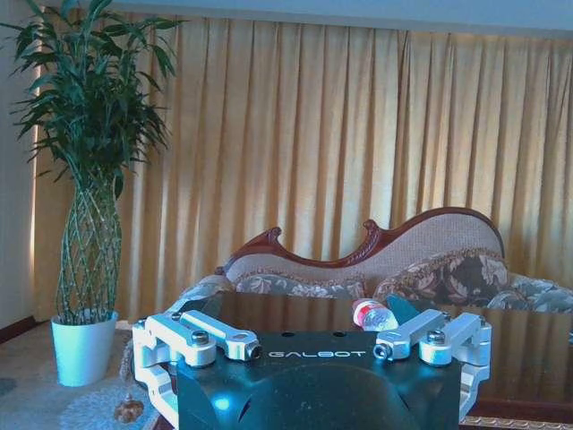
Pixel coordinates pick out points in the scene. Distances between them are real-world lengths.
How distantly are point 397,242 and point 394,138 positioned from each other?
2.862ft

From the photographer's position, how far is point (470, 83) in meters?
2.594

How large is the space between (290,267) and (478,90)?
76.98 inches

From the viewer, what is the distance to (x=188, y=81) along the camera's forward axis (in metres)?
2.562

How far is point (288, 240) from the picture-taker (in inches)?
103.00

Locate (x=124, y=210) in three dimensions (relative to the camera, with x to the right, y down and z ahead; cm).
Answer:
(-120.5, -6.3, 258.2)

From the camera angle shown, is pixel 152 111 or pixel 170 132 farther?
pixel 170 132

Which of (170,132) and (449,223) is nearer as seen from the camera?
(449,223)

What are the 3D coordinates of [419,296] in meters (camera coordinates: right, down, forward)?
(0.668, 0.393, 1.782)

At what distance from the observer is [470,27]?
2406 millimetres

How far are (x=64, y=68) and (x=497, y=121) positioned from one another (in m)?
2.809

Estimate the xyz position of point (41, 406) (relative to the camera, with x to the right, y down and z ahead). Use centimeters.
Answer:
(-119.6, 90.8, 169.7)

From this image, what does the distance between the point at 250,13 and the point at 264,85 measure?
477 mm

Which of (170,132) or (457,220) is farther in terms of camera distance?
(170,132)

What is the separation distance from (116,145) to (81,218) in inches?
17.40

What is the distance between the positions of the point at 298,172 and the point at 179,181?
0.879 meters

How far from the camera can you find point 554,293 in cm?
140.1

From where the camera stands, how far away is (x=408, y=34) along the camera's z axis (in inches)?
101.19

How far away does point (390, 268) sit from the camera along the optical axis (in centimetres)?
201.0

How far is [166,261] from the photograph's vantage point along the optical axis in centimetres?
260.9

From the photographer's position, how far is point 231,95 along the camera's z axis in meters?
2.568
